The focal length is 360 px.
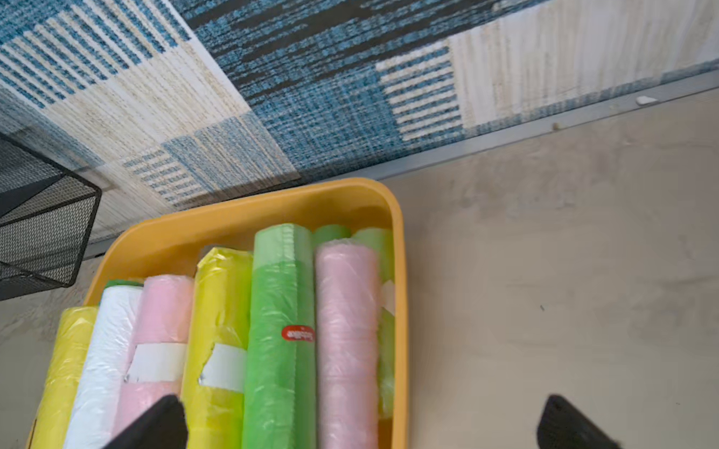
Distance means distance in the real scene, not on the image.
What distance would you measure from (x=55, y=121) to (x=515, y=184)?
498mm

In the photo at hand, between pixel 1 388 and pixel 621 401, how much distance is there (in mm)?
719

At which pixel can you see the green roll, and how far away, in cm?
(283, 344), 23.0 cm

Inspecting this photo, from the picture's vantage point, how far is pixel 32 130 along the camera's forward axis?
16.22 inches

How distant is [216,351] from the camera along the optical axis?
9.24 inches

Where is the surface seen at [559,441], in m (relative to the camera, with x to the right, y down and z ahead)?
(0.048, 0.049, 0.089)

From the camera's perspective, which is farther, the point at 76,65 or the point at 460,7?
the point at 76,65

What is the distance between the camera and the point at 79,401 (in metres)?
0.266

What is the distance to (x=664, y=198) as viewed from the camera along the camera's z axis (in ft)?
1.024

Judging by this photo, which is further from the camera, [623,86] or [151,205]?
[151,205]

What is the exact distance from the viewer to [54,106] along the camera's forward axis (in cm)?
38.7

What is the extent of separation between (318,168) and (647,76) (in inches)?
14.19

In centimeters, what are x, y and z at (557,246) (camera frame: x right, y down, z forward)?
(17.3, 1.8, 31.7)

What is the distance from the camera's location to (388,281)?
0.304 m

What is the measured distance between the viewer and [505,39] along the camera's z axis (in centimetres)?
32.7

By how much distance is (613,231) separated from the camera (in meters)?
0.312

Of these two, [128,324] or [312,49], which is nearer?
[128,324]

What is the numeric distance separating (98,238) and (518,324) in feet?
2.036
